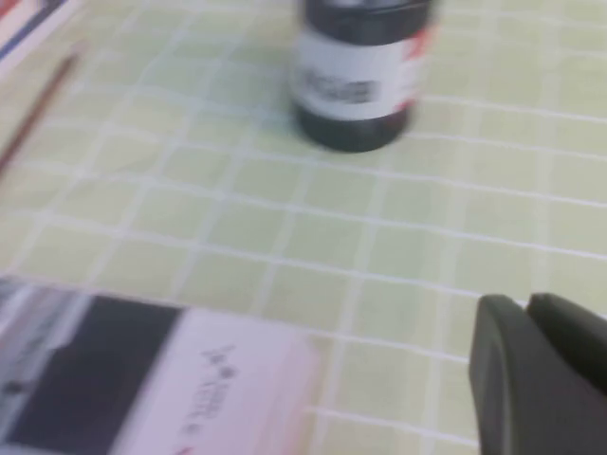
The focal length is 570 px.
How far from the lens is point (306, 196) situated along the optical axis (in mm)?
349

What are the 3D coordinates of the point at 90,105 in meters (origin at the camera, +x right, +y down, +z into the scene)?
(-0.147, -0.092, 0.412)

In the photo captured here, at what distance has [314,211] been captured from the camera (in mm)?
341

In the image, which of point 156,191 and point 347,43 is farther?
point 156,191

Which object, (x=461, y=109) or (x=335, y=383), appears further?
(x=461, y=109)

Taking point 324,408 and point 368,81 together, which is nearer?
point 324,408

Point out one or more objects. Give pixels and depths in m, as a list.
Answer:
- white-and-grey printed brochure (143, 390): 0.258 m

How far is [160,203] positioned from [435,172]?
17.1 cm

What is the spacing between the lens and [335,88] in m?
0.338

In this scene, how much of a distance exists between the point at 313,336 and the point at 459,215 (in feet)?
0.382

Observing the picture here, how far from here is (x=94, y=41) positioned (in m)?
0.463

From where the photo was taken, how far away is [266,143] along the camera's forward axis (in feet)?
1.248

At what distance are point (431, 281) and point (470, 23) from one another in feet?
0.838

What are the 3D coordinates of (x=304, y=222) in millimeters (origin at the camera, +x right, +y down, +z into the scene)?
(5, -7, 336)

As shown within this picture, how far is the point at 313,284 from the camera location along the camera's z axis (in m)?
0.308

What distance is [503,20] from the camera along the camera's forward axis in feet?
1.510

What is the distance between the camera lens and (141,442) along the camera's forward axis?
0.796ft

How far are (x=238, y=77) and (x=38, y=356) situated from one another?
0.808 ft
